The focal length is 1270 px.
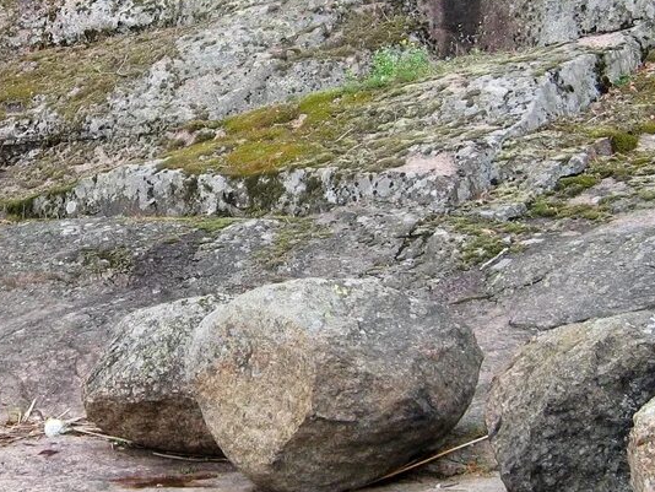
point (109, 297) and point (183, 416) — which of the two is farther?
point (109, 297)

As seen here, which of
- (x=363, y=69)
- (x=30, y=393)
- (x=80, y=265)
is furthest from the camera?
(x=363, y=69)

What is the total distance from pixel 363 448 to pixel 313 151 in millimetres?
3036

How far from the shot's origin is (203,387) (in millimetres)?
4011

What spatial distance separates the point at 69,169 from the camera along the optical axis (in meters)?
7.55

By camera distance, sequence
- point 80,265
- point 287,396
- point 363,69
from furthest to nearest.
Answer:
point 363,69, point 80,265, point 287,396

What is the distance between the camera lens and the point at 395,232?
6.03 meters

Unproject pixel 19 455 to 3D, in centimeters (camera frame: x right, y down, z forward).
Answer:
(-114, 78, 465)

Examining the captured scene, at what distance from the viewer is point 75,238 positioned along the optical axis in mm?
6595

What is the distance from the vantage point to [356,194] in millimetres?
6355

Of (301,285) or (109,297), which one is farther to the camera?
(109,297)

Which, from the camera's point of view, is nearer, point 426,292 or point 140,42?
point 426,292

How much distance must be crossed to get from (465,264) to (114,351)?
5.70 feet

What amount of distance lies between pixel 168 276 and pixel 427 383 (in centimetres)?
246

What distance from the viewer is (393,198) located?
626cm

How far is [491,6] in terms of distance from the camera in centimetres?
777

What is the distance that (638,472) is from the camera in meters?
3.05

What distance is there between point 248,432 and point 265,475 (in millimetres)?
140

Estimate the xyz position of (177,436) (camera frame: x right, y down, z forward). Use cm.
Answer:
(-54, 68, 459)

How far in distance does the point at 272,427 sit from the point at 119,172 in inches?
140

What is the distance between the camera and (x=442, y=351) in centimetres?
406

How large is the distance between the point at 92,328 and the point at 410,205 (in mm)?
1627

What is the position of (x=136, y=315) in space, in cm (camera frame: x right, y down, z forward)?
(-73, 27, 484)
